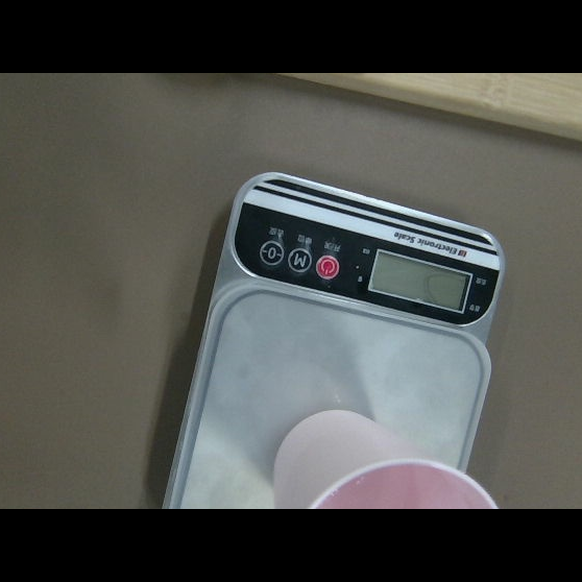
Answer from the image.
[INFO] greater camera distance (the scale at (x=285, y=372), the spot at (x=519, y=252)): The spot at (x=519, y=252).
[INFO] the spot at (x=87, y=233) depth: 24.3 cm.
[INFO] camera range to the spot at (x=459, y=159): 27.5 cm.
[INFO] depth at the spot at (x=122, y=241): 24.6 cm.
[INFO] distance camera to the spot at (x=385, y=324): 23.5 cm.
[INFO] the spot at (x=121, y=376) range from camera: 25.1 cm.
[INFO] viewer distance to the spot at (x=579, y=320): 29.9 cm.
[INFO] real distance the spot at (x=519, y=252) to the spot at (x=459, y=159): 6.6 cm.
